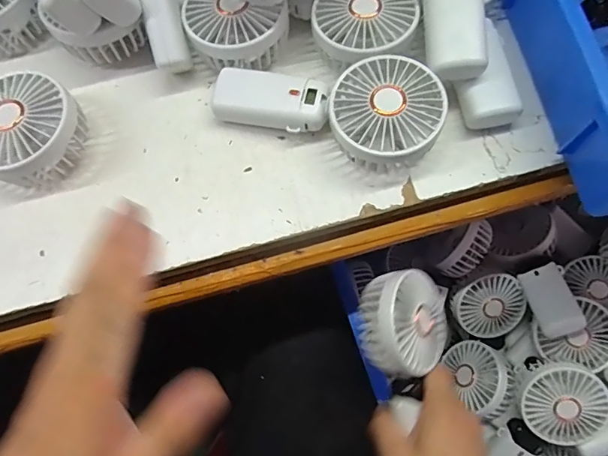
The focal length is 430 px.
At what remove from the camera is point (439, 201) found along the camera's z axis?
0.35m

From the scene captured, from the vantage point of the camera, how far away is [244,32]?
1.150ft

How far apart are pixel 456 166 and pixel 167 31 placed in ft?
0.84

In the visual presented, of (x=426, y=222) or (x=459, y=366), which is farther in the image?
(x=459, y=366)

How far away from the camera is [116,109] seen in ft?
1.24

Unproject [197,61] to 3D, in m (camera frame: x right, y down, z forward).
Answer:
(-0.095, -0.148, 0.388)

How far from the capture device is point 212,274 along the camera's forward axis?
35.3 centimetres

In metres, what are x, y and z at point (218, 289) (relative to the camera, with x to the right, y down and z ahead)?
(-0.071, 0.050, 0.357)

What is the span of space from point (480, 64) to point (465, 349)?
0.35 metres

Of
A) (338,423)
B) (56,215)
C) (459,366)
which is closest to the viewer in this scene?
(56,215)

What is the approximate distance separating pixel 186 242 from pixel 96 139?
0.12 m

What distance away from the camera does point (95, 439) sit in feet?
0.66

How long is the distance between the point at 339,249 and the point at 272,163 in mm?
90

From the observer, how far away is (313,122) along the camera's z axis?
13.56 inches

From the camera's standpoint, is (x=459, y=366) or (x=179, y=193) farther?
(x=459, y=366)

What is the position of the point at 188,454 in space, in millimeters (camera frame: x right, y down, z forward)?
(-55, 108, 208)

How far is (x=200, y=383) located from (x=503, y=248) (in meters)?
0.46

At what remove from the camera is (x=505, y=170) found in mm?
353

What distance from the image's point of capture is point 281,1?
1.117 feet

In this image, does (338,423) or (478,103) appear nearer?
(478,103)

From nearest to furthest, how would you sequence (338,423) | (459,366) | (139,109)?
(139,109) → (338,423) → (459,366)

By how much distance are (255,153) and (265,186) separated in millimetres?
31

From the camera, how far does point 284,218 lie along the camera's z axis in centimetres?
34.2
